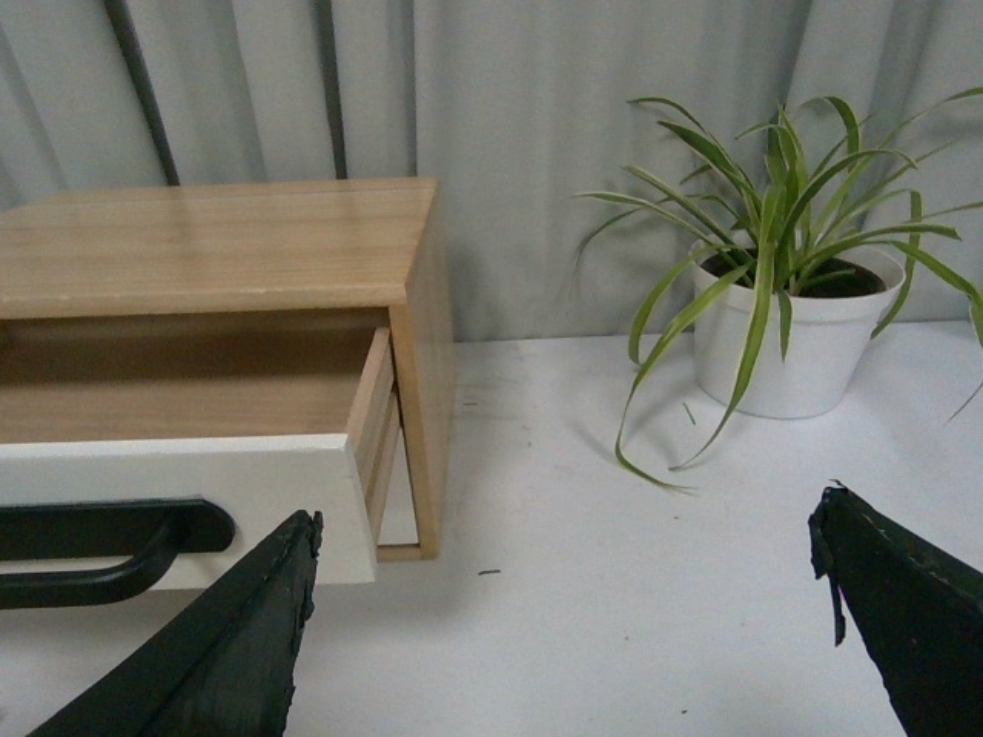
[request] What is the current distance between the fingertips and the drawer at (264,418)? Roughly is fine. Say it as you would aloud.
[reply] twenty-nine centimetres
